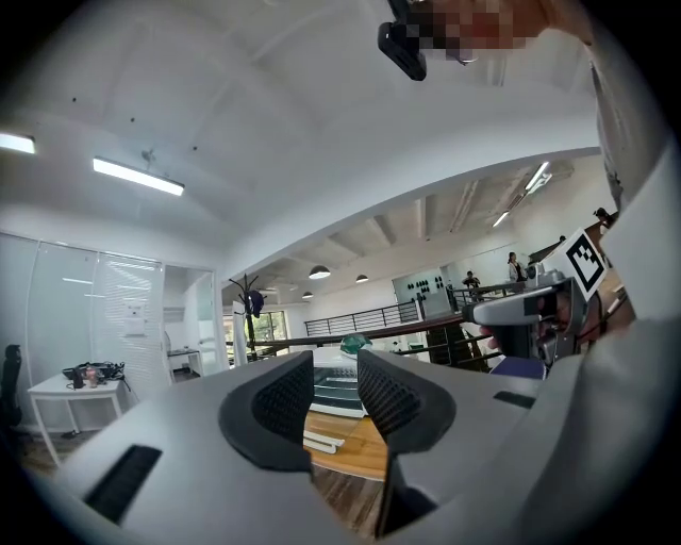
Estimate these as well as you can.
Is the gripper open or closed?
It's open.
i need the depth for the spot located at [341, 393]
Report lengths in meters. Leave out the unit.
0.69
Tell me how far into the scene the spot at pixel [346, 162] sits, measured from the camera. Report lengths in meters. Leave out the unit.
1.64
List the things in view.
Gripper fingers, white table, coat rack, railing, ceiling lights, square marker, people
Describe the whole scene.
A wide fisheye view shows a bright, white-walled indoor space with a railing and hanging lamps in the background. Two dark, textured gripper fingers are in front, with a white table on the left and a second device with a black-and-white square marker on the right. A few people are in the distance.
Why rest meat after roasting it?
So it keeps more of its juices
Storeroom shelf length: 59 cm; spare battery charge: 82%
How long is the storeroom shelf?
The storeroom shelf is 59 cm long.
